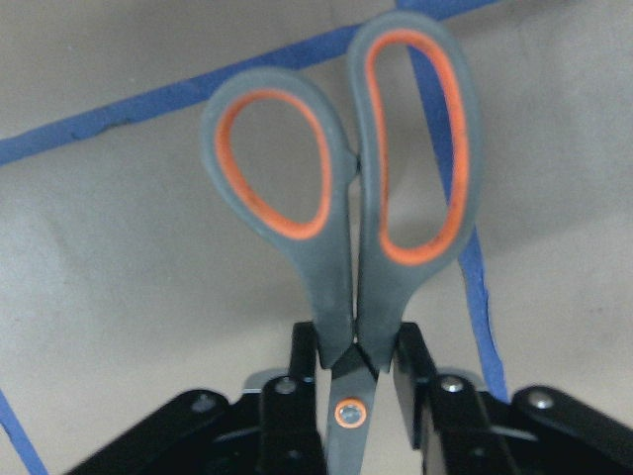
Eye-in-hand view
**what depth is the point at (358, 62) at**
15.0 cm.

**what depth is the point at (171, 193) at**
19.9 cm.

**what depth is the point at (301, 263) at**
13.7 cm.

